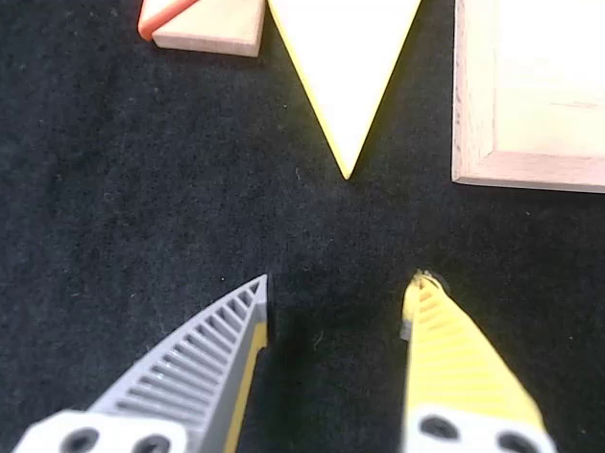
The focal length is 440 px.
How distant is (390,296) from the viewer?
13.7cm

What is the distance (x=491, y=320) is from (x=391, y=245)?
0.123 feet

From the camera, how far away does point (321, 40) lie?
13.9cm

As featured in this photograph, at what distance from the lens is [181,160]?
0.141m

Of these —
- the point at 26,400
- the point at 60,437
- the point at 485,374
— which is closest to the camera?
the point at 60,437

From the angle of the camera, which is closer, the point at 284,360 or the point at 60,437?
the point at 60,437

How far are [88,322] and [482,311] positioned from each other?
12.2cm

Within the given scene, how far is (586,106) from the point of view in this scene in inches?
5.63

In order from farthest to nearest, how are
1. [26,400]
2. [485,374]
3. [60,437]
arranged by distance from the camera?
[26,400]
[485,374]
[60,437]

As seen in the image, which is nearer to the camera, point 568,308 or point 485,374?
point 485,374

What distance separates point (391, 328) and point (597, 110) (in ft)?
0.318

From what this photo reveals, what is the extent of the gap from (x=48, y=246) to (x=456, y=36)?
149mm

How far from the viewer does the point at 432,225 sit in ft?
0.459

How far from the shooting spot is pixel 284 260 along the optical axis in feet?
0.453

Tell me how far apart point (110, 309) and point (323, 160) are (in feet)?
0.268

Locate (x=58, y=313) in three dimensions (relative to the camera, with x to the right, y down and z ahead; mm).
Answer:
(-76, 27, 135)

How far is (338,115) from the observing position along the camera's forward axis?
136mm

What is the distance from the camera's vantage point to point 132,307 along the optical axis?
0.136 m

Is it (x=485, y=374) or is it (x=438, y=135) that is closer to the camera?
(x=485, y=374)

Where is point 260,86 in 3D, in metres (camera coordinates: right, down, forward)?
(-0.014, -0.046, 0.144)

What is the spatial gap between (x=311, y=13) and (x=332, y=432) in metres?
0.130

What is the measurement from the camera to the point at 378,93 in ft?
0.448

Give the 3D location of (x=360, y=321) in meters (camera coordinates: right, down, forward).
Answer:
(0.018, 0.030, 0.136)
